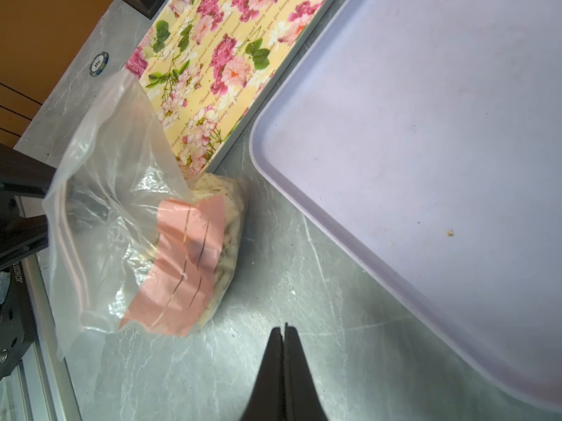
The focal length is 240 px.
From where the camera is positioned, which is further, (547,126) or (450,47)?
(450,47)

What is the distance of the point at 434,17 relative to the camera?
0.16 metres

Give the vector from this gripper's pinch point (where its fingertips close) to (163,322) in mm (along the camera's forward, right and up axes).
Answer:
(30, -64, -6)

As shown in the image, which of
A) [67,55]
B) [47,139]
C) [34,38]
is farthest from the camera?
[67,55]

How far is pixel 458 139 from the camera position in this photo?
5.27 inches

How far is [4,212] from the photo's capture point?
13.6cm

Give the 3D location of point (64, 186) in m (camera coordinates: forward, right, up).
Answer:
(0.116, -0.106, 0.011)

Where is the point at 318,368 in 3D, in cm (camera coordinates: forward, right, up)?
(13.9, 2.2, -8.6)

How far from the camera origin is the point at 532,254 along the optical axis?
0.11 metres

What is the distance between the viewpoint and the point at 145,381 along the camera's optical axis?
0.614 feet

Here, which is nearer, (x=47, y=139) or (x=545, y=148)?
(x=545, y=148)

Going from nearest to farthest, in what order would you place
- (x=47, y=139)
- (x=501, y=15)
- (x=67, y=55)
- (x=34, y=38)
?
(x=501, y=15) < (x=47, y=139) < (x=34, y=38) < (x=67, y=55)

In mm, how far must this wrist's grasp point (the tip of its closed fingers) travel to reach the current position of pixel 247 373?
81

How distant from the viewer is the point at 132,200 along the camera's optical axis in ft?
0.42

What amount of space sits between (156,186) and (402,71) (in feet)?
0.56

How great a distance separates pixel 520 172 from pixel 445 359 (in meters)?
0.10

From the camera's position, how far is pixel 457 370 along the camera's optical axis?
11.4 centimetres

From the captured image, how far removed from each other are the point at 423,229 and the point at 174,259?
0.14 m

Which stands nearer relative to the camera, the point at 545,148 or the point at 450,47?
the point at 545,148

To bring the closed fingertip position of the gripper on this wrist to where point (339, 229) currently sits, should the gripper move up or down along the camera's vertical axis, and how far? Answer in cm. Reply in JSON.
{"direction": "up", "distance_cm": 3.8}

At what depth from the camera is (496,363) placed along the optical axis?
0.353 feet

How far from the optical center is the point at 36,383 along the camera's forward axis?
0.786 feet

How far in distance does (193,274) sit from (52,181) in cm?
8.5

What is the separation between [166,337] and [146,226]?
4.19 inches

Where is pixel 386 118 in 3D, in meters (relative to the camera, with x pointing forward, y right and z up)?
(0.154, 0.070, 0.057)

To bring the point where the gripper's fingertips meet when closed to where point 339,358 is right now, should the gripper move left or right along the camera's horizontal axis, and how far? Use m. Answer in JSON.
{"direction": "right", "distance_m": 0.032}
